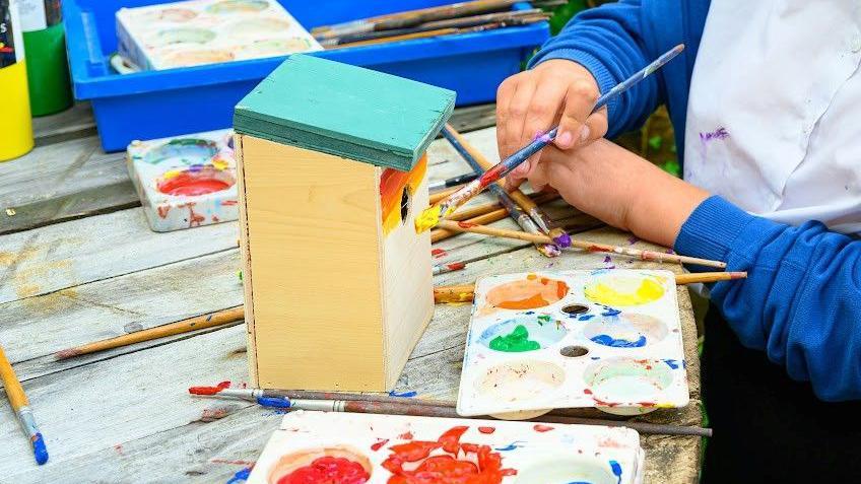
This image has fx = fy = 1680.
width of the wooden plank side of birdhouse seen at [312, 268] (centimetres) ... 7.7
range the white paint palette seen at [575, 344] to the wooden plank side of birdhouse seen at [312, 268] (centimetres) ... 15.8
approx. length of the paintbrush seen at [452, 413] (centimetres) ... 25.4
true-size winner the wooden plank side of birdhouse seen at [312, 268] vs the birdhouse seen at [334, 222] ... birdhouse
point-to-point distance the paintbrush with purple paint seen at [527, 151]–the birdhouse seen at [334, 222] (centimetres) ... 19.1
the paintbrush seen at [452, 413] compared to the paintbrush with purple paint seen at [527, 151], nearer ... paintbrush
